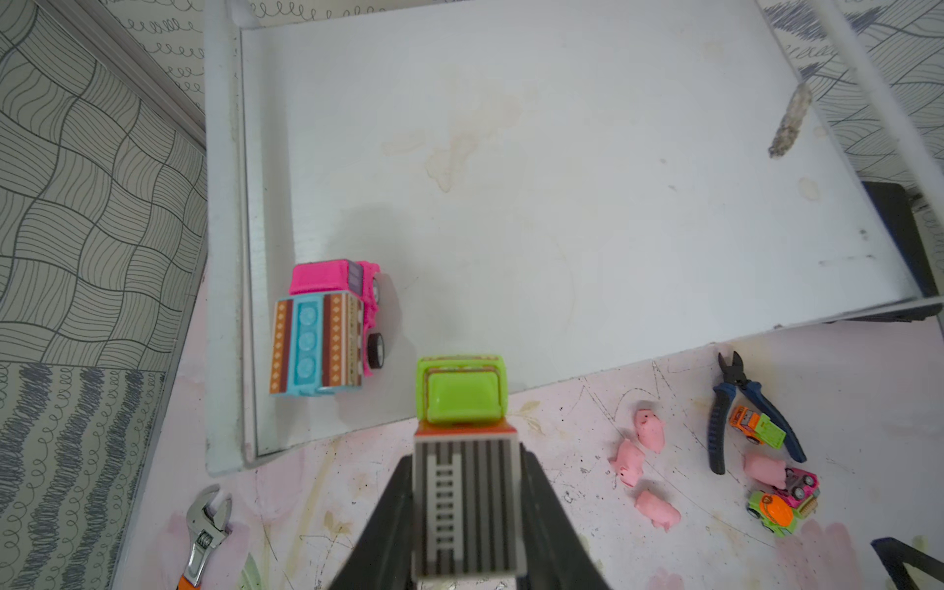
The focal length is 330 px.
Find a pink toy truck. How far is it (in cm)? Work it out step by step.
Position in the image: (326, 347)
Edge pixels: (326, 261), (326, 394)
Span in pixels = 394 − 261 = 133 px
Real span ≈ 4.2 cm
Depth = focal length × real span ÷ span in pixels = 330 × 4.2 ÷ 133 = 10.4 cm
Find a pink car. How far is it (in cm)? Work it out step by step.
Position in the image: (801, 488)
Edge pixels: (789, 505), (807, 471)
Span in pixels = √((807 − 789)² + (505 − 471)²) = 38 px
Real span ≈ 4.6 cm
Depth = focal length × real span ÷ span in pixels = 330 × 4.6 ÷ 38 = 39.9 cm
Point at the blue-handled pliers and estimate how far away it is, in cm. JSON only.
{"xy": [735, 382], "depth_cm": 45.7}
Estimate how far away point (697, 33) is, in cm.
18.4
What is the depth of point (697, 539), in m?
0.417
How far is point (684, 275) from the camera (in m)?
0.147
